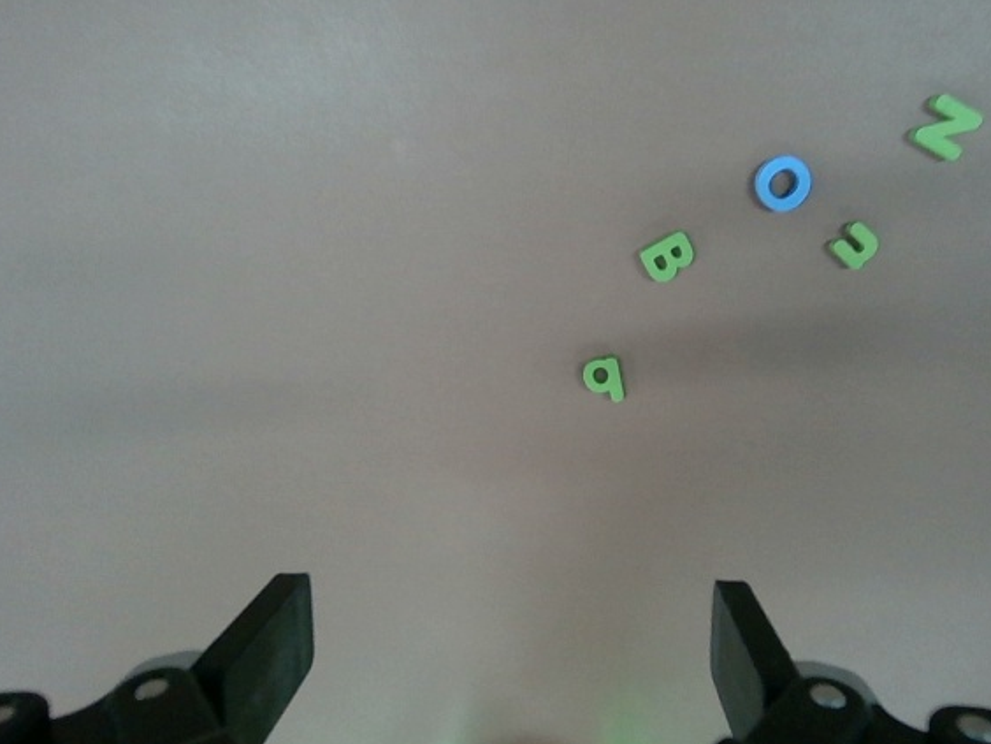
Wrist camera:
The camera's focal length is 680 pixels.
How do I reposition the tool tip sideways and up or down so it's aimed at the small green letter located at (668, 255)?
Move the gripper 82 millimetres right and 102 millimetres up.
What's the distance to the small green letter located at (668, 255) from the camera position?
Somewhere near 435 millimetres.
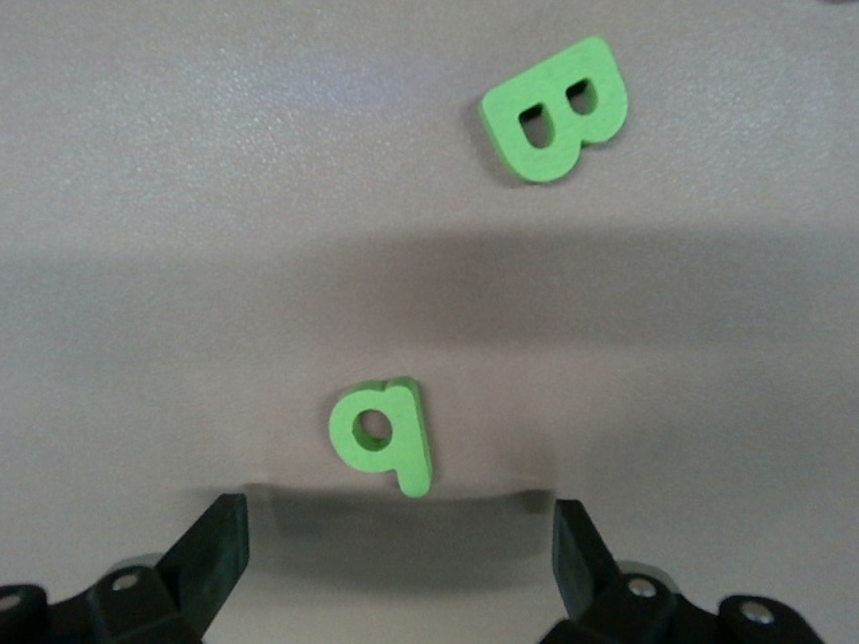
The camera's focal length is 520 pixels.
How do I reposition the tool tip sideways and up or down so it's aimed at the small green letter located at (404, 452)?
Move the gripper 3 millimetres right and 31 millimetres up.
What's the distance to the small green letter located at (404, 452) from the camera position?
Somewhere near 139 millimetres.
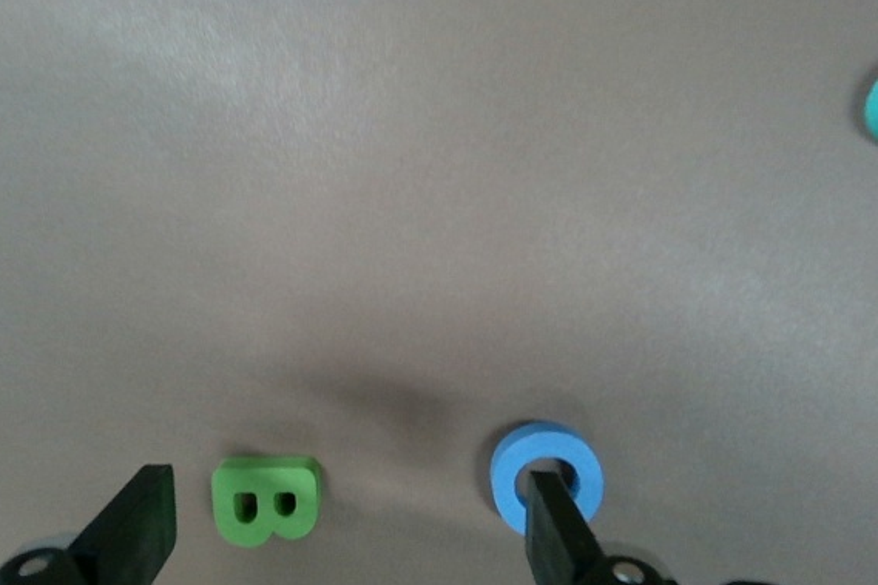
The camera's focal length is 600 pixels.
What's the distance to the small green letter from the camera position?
Somewhere near 176 millimetres.
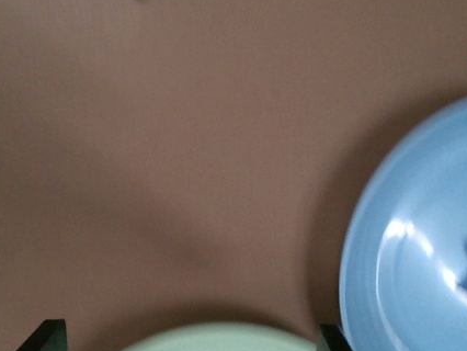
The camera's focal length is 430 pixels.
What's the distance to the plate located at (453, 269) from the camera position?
Somewhere near 237 millimetres.
